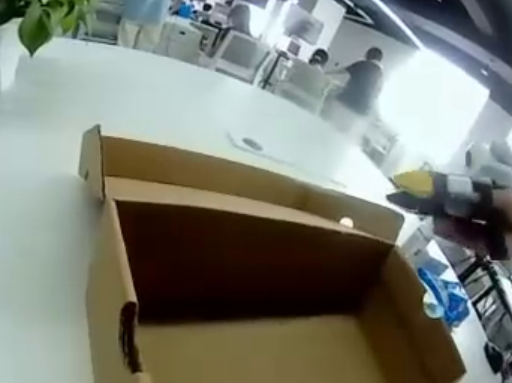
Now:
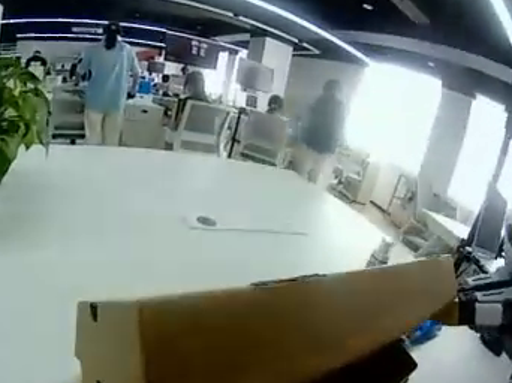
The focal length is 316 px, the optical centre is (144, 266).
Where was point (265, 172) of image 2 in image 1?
[305, 116]
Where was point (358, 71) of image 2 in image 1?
[407, 51]
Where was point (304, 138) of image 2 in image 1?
[337, 95]
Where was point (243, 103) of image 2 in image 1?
[284, 48]
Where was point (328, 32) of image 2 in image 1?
[388, 6]
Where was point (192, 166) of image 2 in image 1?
[233, 90]
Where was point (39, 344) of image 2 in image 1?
[56, 240]
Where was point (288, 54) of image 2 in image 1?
[339, 14]
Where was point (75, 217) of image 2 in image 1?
[109, 109]
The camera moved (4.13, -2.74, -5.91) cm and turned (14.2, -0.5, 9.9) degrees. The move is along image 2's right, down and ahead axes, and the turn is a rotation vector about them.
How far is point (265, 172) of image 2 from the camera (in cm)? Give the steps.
Match in image 1: (305, 116)
Lens distortion: too large to triangulate
Depth ~ 107.4 cm
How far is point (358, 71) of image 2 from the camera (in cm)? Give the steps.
Match in image 1: (407, 51)
Lens distortion: too large to triangulate
Depth ~ 344.5 cm
